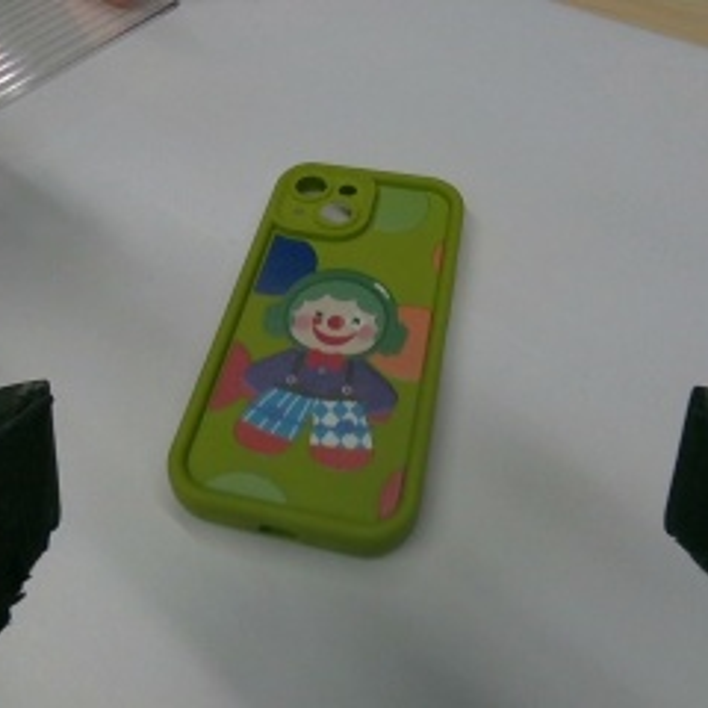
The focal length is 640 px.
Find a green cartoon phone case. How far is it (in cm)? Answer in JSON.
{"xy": [299, 449], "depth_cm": 19.4}
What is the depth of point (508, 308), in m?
0.231
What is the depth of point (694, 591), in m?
0.172
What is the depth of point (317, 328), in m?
0.219
